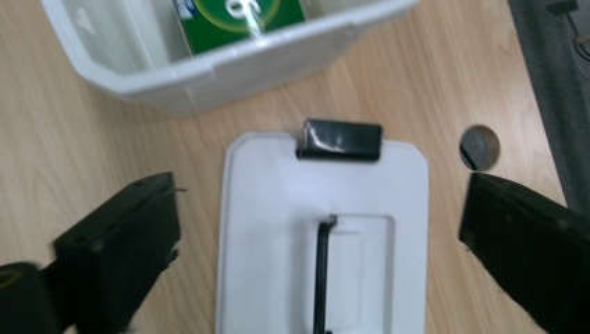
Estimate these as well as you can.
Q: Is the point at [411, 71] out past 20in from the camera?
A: no
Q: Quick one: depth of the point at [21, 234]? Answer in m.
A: Approximately 0.228m.
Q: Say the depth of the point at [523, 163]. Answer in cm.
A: About 31.7cm from the camera.
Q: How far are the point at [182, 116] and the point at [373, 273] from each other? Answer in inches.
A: Just about 8.7in.
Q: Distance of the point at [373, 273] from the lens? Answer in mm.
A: 282mm from the camera.
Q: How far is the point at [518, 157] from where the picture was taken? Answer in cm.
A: The point at [518, 157] sits about 31.6cm away.
